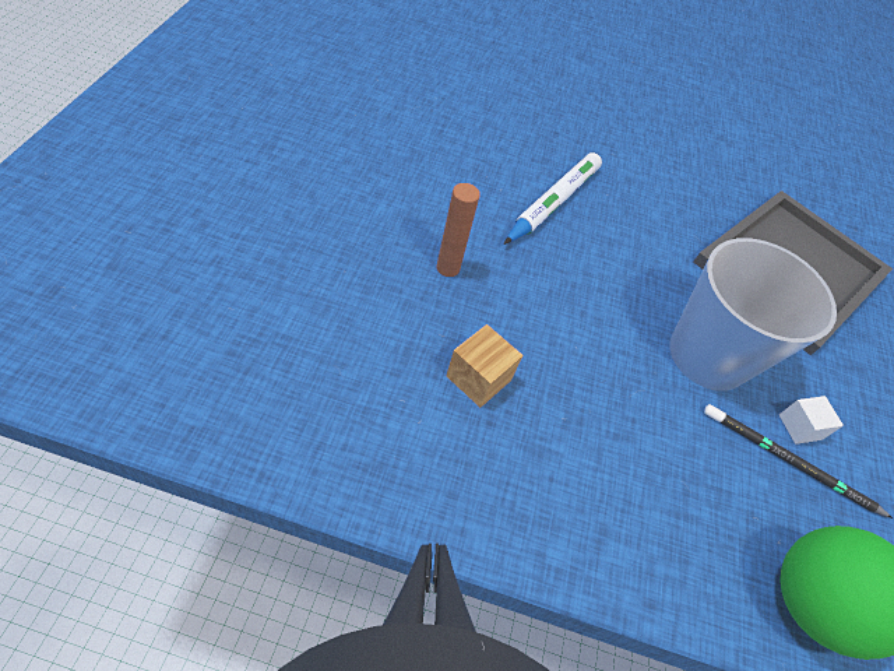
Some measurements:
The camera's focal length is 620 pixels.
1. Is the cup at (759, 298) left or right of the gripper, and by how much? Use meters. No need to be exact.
0.22 meters right
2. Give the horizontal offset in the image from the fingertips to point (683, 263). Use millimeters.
195 millimeters right
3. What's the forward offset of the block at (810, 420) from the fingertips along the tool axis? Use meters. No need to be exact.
0.24 meters
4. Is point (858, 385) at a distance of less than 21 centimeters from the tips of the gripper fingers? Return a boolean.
false
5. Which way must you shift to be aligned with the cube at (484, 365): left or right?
right
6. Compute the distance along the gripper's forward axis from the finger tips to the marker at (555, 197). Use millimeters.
356 millimeters
